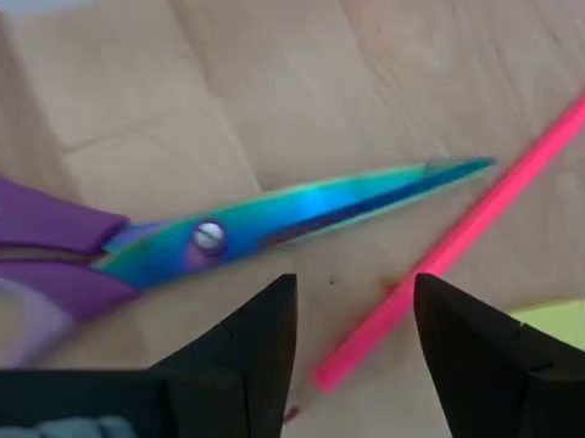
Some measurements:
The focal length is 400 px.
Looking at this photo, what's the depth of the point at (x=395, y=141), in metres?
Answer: 0.128 m
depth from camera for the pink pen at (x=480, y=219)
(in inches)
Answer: 4.9 in
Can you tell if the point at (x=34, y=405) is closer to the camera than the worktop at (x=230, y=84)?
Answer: yes
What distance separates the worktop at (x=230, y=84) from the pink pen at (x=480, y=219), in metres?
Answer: 0.090 m
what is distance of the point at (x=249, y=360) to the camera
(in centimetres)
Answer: 6.1 cm
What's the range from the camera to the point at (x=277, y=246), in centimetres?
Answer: 12.1 cm
